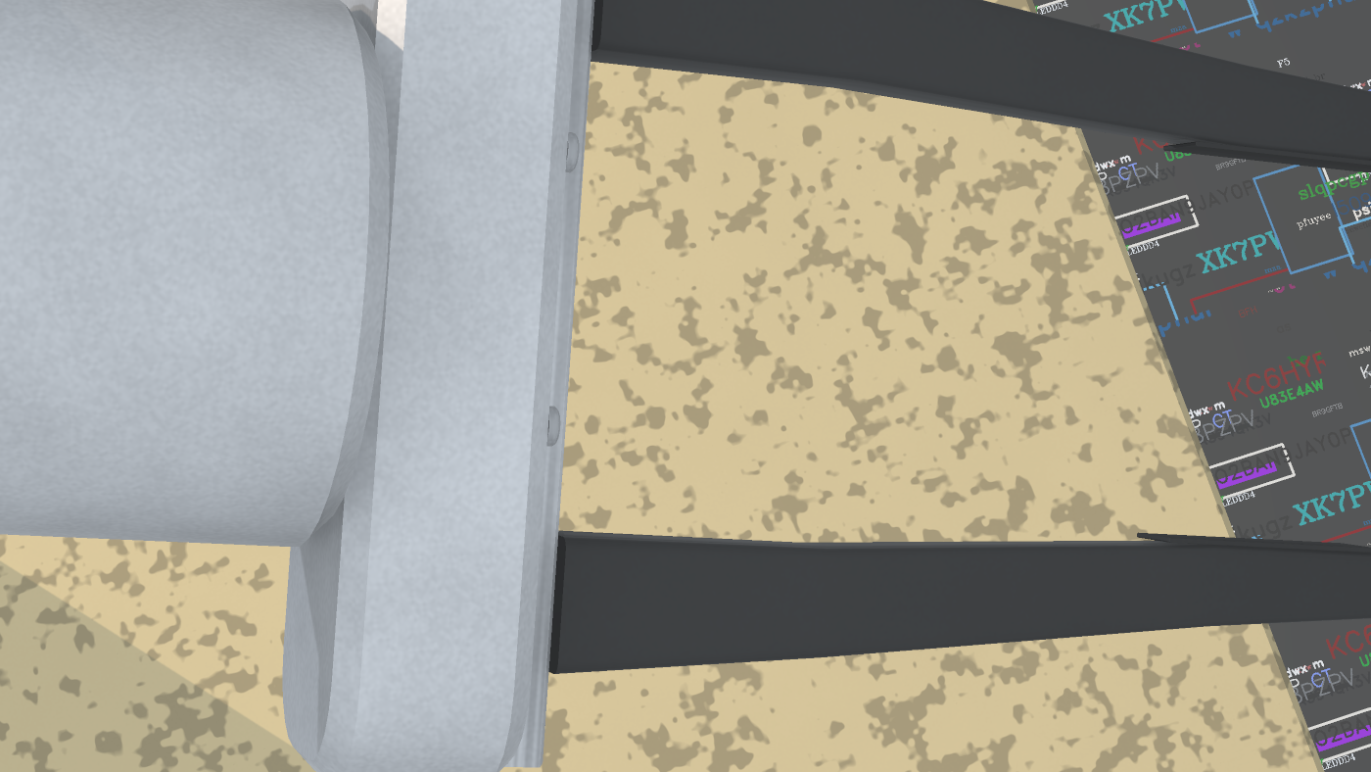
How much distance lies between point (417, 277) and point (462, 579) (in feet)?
0.121

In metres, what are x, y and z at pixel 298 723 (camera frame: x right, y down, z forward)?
(-0.049, 0.043, 0.317)

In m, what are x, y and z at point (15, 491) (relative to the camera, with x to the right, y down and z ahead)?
(-0.076, 0.012, 0.282)

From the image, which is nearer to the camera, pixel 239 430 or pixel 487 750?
pixel 239 430

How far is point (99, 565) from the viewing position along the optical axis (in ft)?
1.917

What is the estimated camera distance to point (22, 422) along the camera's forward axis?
27.5 centimetres

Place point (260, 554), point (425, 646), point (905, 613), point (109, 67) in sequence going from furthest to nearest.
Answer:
point (260, 554) → point (905, 613) → point (425, 646) → point (109, 67)

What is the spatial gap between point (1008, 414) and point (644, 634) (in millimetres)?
286

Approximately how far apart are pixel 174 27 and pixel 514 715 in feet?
0.300

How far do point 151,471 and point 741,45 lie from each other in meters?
0.096

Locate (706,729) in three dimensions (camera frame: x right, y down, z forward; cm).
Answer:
(0.5, 7.9, 57.6)

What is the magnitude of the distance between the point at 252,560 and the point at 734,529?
4.48 inches

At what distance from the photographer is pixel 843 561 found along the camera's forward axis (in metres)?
0.331

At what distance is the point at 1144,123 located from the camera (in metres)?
0.346

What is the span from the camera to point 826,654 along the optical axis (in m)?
0.331

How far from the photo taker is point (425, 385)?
0.979 feet

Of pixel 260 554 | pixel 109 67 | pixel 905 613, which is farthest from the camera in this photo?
pixel 260 554

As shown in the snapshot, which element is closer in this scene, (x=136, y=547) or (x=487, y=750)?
(x=487, y=750)

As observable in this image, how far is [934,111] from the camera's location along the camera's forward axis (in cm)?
61.1

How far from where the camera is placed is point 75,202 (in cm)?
27.0

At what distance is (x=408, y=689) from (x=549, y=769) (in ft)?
0.920

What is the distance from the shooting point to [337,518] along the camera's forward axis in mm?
301
